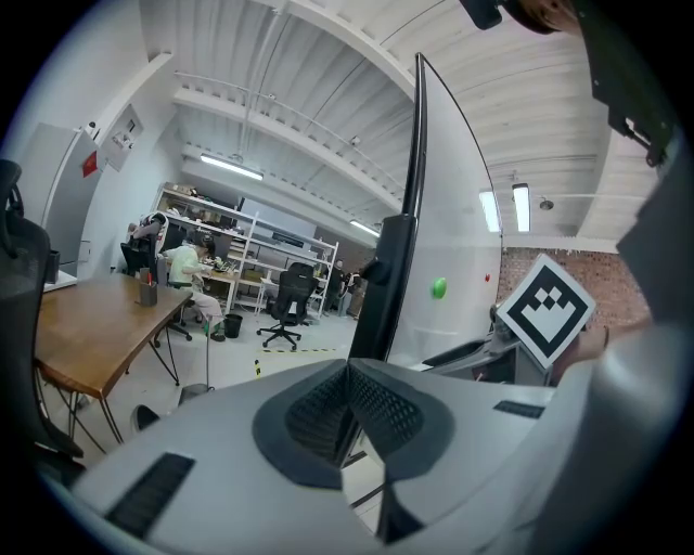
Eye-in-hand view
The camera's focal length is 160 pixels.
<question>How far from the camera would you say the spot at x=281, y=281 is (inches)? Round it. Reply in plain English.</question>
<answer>Looking through the camera, the spot at x=281, y=281 is about 93 in away.</answer>
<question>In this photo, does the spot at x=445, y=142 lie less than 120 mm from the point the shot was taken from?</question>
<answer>No</answer>
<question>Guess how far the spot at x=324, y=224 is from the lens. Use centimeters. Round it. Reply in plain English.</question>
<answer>From the viewpoint of this photo, the spot at x=324, y=224 is 484 cm away.</answer>
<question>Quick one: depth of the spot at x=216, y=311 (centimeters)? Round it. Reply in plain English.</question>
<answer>The spot at x=216, y=311 sits 173 cm from the camera.</answer>
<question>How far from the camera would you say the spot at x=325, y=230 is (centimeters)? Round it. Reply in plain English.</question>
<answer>The spot at x=325, y=230 has a depth from the camera of 533 cm.</answer>
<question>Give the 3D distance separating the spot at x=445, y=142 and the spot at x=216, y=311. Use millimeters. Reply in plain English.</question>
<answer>Going straight from the spot at x=445, y=142 to the spot at x=216, y=311 covers 2490 mm.</answer>
